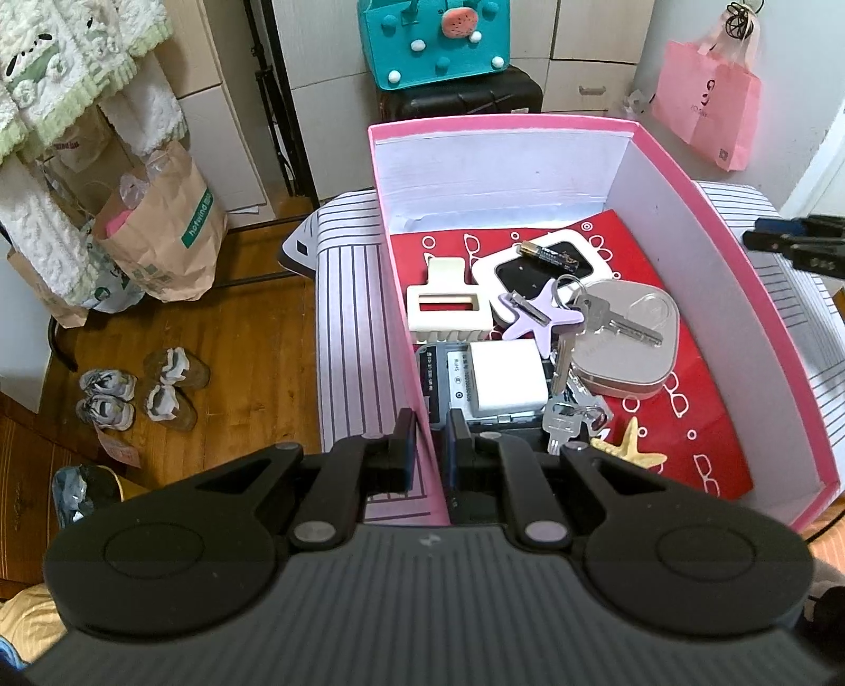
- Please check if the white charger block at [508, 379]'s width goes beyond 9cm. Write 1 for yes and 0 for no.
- 0
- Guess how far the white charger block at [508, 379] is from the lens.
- The white charger block at [508, 379] sits about 8.6in away.
